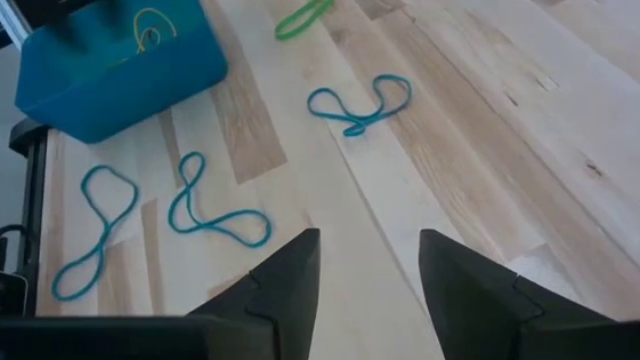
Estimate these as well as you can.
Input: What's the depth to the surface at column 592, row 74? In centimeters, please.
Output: roughly 27.9 centimeters
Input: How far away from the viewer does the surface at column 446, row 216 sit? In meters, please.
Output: roughly 0.256 meters
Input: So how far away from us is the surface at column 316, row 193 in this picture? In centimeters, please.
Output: roughly 29.2 centimeters
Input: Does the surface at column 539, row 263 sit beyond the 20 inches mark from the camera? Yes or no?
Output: no
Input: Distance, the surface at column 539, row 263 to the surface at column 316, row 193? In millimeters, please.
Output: roughly 160 millimeters
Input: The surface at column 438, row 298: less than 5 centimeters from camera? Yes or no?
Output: no
